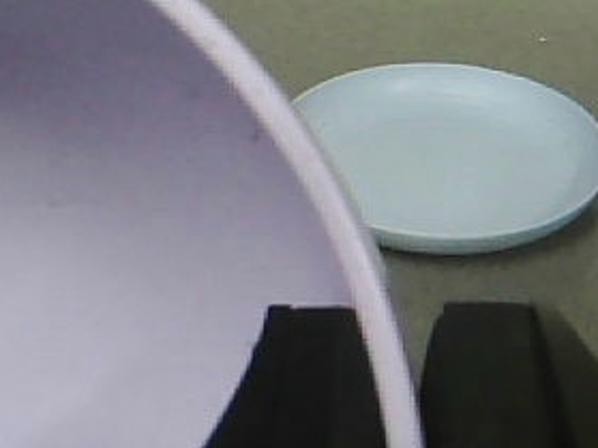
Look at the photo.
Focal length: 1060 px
The surface at 48,148 is how far from the surface at 33,1? roughly 3.1 centimeters
How far from the camera would you say the surface at 33,1 is? roughly 14.4 centimeters
Quick one: the surface at 581,46 or the surface at 168,103, which is farther out from the camera? the surface at 581,46
Work out whether the surface at 262,239 or the surface at 71,352 is the more distant one. the surface at 71,352
What is the distance between the camera and the surface at 48,148? roughly 17.0 centimeters
Give me the range from the camera to the surface at 427,286. roughly 60.4 centimeters
